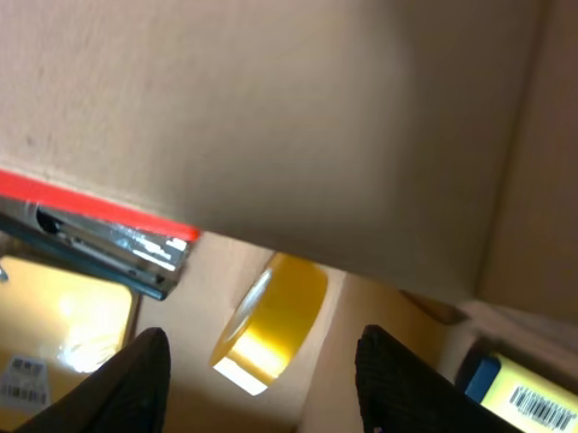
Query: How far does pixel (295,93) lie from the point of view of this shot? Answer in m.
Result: 0.090 metres.
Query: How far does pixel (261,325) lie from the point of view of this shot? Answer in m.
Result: 0.135 metres.
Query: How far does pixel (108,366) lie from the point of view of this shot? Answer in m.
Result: 0.069 metres.
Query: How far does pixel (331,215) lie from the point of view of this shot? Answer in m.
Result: 0.089 metres.
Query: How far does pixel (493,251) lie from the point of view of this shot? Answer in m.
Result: 0.092 metres.
